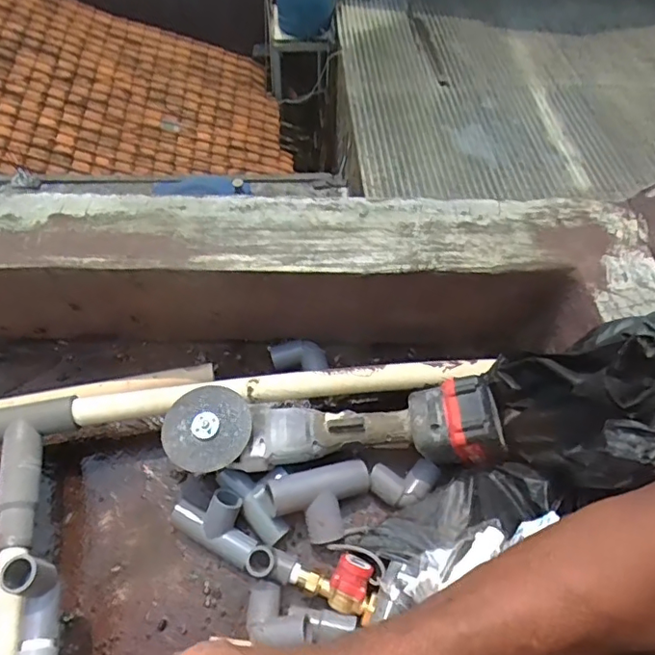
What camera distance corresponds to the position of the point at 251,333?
0.737 metres

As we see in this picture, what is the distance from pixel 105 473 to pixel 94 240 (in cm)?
28.0

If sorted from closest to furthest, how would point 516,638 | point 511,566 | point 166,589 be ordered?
point 516,638 < point 511,566 < point 166,589

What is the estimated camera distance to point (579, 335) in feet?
2.018

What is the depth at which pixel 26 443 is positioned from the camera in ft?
1.992

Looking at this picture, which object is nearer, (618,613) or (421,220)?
(618,613)

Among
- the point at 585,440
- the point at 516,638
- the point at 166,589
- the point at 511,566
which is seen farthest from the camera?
the point at 166,589

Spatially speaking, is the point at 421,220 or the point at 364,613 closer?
the point at 364,613

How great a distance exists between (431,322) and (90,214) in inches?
17.07

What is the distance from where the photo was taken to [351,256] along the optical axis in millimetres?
620

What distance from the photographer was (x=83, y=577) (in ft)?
2.024

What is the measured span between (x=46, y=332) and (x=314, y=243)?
38.1 centimetres

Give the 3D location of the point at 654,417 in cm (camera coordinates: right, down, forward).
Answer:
(29.6, 8.2, 49.8)

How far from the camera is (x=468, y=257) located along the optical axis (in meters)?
0.624

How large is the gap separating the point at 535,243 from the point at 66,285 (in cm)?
54.0

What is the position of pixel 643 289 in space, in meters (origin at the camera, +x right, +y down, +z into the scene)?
(0.342, -0.041, 0.595)

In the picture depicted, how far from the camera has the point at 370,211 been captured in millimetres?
652

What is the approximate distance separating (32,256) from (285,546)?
43.0cm

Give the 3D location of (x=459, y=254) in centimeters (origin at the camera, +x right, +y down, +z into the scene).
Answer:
(15.0, -8.3, 62.5)

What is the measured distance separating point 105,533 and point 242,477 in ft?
0.560

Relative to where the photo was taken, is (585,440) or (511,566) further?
(585,440)

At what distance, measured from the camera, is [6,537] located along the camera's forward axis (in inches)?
21.87

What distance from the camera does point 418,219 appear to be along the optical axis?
2.128ft
